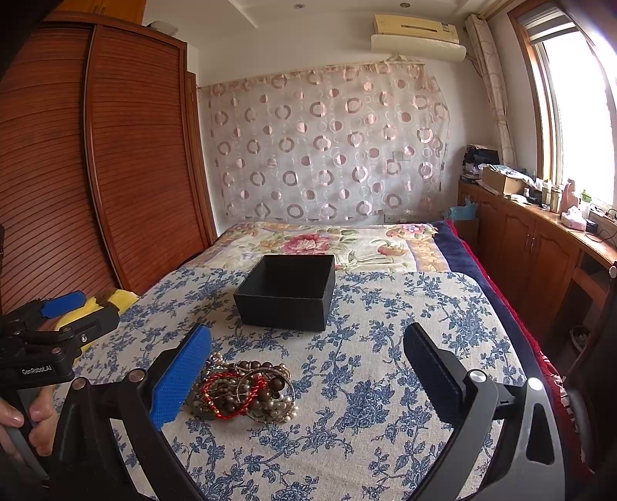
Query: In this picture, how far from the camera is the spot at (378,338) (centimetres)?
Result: It's about 29.3 cm away.
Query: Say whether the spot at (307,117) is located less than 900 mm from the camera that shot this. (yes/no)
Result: no
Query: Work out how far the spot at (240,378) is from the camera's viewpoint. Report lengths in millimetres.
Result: Roughly 224 mm from the viewpoint.
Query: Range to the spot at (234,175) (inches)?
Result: 86.1 in or so.
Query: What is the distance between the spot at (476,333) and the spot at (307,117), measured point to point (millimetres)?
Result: Best guess: 2103 mm.
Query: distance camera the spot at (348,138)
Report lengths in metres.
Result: The spot at (348,138) sits about 1.876 m away.
